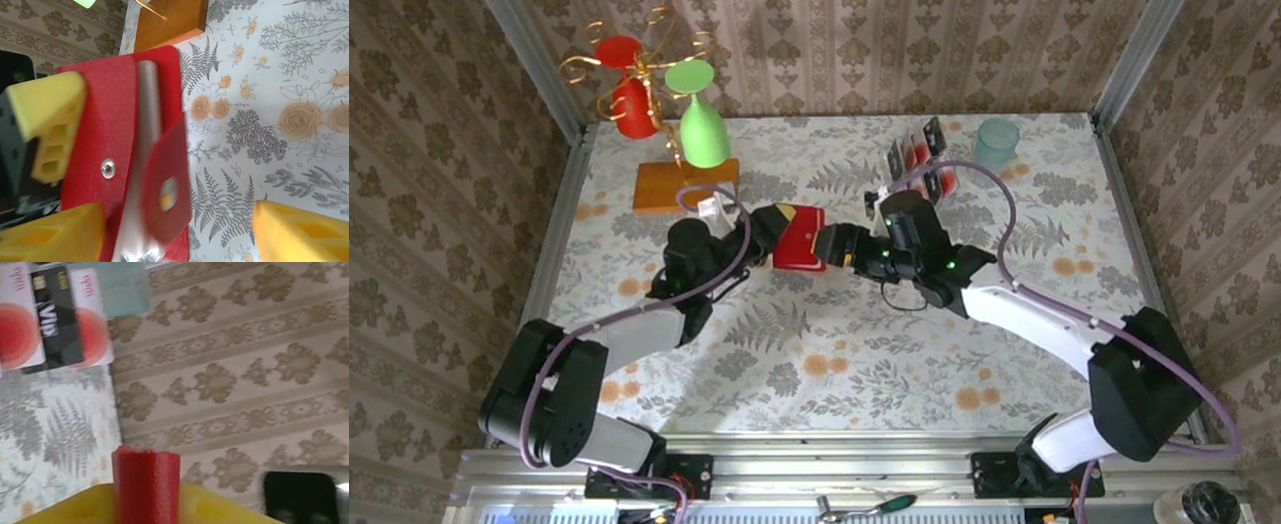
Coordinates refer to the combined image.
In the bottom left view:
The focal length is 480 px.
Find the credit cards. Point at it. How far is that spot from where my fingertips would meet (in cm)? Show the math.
Where the fingertips would meet: pixel (148, 510), depth ≈ 9.4 cm
Credit cards: pixel (7, 278), depth ≈ 38.6 cm
Forward = object depth - fingertip depth = 38.6 - 9.4 = 29.2 cm
Right of the fingertips ≈ -10.8 cm
Down from the fingertips ≈ -8.0 cm
Total distance = √(forward² + right² + down²) = √(29.2² + (-10.8)² + (-8.0)²) = 32.1 cm
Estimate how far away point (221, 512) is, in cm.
7.9
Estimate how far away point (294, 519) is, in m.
0.201
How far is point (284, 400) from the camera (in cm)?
74.8
